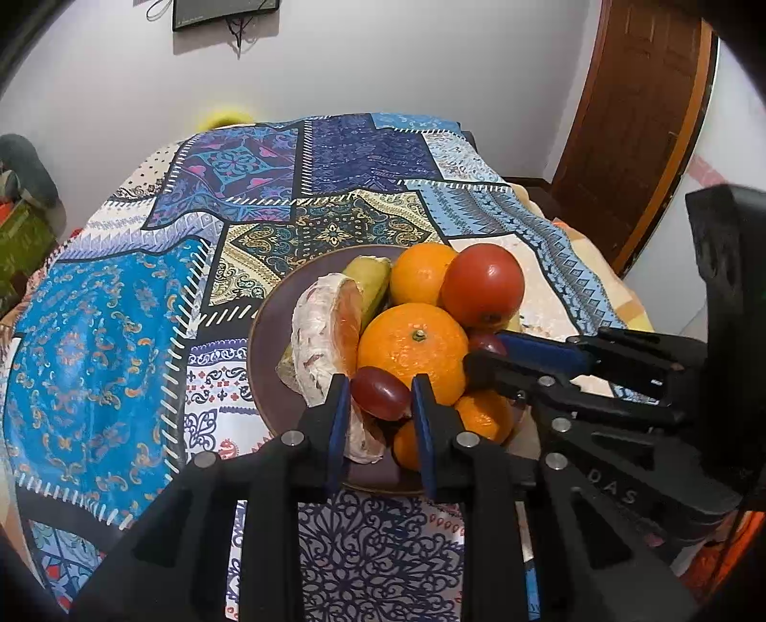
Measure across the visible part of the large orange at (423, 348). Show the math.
True size ≈ 5.4 cm
Edges: (369, 324), (462, 365)
Size in the image = √((462 - 369)² + (365 - 324)²) = 102 px
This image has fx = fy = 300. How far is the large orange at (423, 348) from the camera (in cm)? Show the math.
Depth = focal length × true size / size in the image = 300 × 5.4 / 102 = 15.9 cm
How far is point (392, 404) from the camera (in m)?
0.113
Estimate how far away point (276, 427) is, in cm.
14.6
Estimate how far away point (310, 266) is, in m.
0.230
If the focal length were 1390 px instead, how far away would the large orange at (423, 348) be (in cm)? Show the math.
Depth = focal length × true size / size in the image = 1390 × 5.4 / 102 = 73.6 cm
